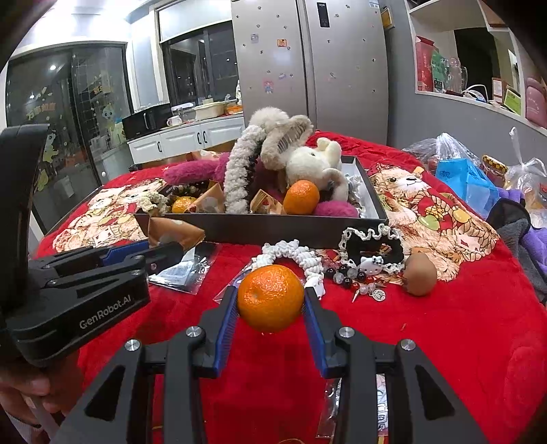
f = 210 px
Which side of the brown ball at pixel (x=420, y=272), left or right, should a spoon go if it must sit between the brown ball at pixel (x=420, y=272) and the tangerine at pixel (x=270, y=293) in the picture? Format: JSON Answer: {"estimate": "left"}
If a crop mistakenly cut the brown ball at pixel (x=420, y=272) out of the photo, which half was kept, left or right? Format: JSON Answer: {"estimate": "left"}
